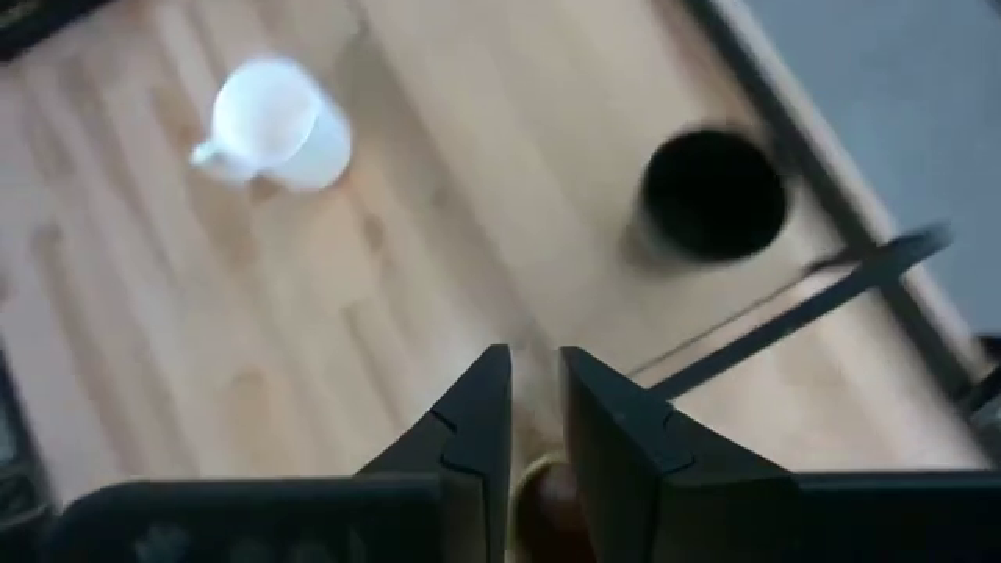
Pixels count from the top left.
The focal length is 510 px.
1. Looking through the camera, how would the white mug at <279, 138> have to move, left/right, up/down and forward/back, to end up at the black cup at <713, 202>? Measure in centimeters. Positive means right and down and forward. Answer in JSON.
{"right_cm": 30.0, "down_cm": 6.8, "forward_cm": -10.8}
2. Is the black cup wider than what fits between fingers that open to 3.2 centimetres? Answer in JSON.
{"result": true}
